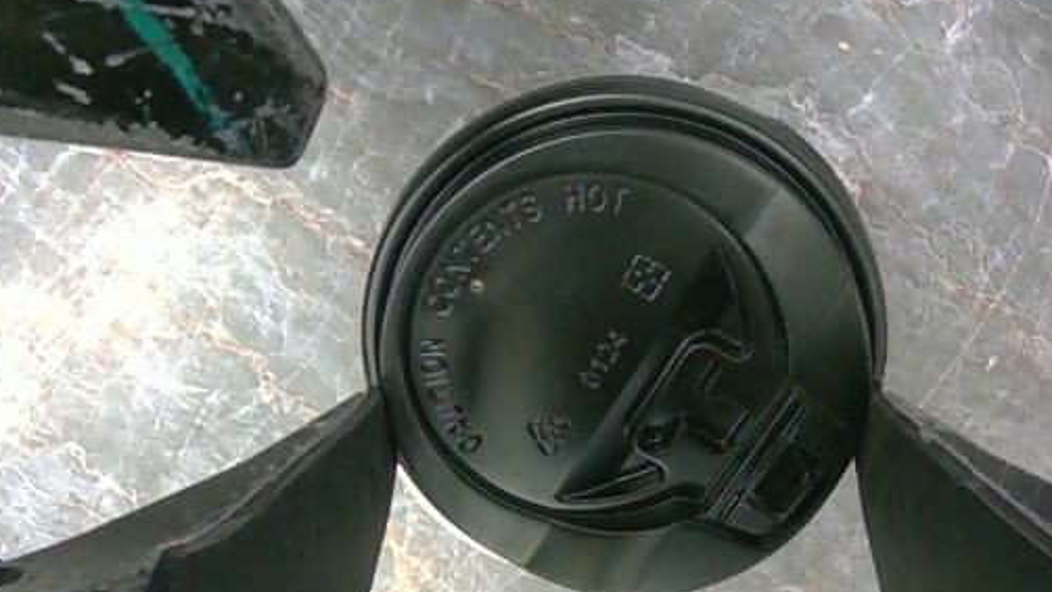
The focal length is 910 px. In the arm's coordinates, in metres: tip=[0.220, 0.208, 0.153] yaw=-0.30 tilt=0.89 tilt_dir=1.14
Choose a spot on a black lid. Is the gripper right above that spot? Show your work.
Black lid: pixel (622, 337)
Where the gripper would land: (624, 410)
Gap right in the image ≈ -0.001 m
Gap up in the image ≈ 0.012 m
Image right, in the arm's axes = (cos(yaw), sin(yaw)) = (cos(-0.30), sin(-0.30)) = (0.955, -0.296)
Image up, in the arm's axes = (-sin(yaw), cos(yaw)) = (0.296, 0.955)
Move = gap right · image right + gap up · image up = -0.001 · (0.955, -0.296) + 0.012 · (0.296, 0.955) = (0.003, 0.012) m
New position = tip + move = (0.220, 0.208) + (0.003, 0.012) = (0.223, 0.220) m
Distance to move = √(0.003² + 0.012²) = 0.012 m
Lined up (within 0.02 m)? 0.012 < 0.02, so yes
